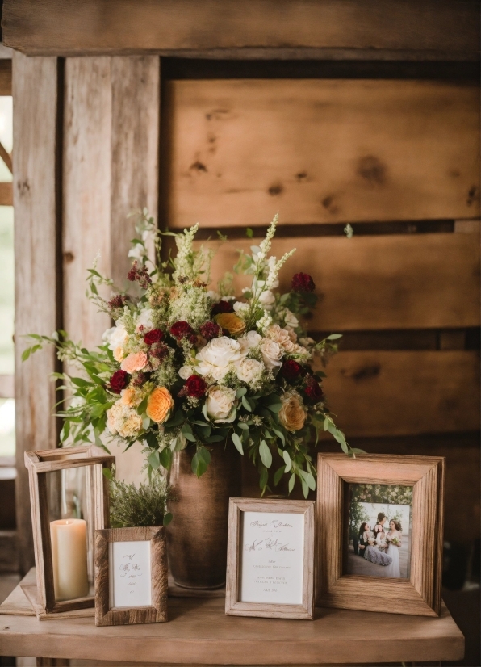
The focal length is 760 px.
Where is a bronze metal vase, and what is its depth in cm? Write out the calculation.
Pixel: (201, 517)
Opposite edges: (191, 588), (211, 446)
Span in the image = sqrt((211 - 191)^2 + (588 - 446)^2) = 143 px
Actual span ≈ 24.2 cm
Distance = focal length * actual span / span in the image = 760 * 24.2 / 143 = 128.6 cm
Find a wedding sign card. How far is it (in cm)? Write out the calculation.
Pixel: (270, 558)
Opposite edges: (269, 498), (270, 616)
Span in the image = sqrt((270 - 269)^2 + (616 - 498)^2) = 118 px
Actual span ≈ 19.0 cm
Distance = focal length * actual span / span in the image = 760 * 19.0 / 118 = 122.4 cm
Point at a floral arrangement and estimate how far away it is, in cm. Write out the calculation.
Pixel: (202, 363)
Opposite edges: (33, 337), (357, 450)
Span in the image = sqrt((357 - 33)^2 + (450 - 337)^2) = 343 px
Actual span ≈ 55.8 cm
Distance = focal length * actual span / span in the image = 760 * 55.8 / 343 = 123.6 cm
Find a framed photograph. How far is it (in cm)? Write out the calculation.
Pixel: (380, 533)
Opposite edges: (375, 455), (385, 610)
Span in the image = sqrt((385 - 375)^2 + (610 - 455)^2) = 155 px
Actual span ≈ 25.5 cm
Distance = focal length * actual span / span in the image = 760 * 25.5 / 155 = 125.0 cm
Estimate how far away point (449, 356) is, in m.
1.536
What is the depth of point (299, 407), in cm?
123.5
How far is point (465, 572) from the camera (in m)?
1.514
